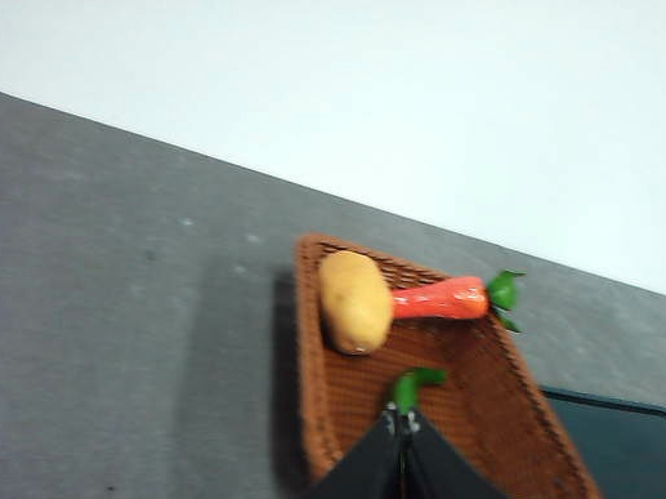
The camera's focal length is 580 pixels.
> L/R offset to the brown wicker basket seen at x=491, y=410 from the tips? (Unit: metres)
My estimate is 0.070m to the right.
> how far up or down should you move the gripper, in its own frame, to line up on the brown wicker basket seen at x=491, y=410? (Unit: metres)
The gripper should go 0.164m down.
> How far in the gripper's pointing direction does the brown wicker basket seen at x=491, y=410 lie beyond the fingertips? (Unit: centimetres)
28.8cm or so.
